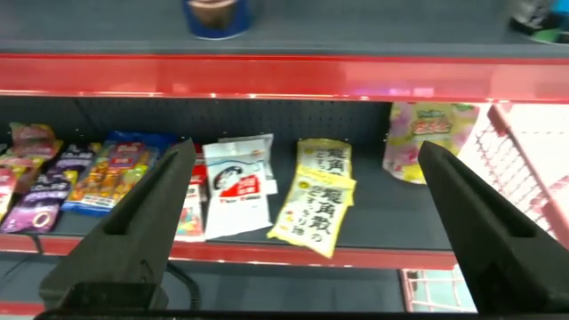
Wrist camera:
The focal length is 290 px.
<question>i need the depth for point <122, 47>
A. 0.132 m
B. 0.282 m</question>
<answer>B</answer>
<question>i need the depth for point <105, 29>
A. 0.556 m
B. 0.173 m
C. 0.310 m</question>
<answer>C</answer>
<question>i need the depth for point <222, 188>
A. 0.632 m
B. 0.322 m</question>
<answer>A</answer>
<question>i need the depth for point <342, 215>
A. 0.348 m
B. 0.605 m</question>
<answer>B</answer>
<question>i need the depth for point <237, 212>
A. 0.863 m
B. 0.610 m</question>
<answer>B</answer>
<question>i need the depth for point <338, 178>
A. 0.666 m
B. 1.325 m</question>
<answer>A</answer>
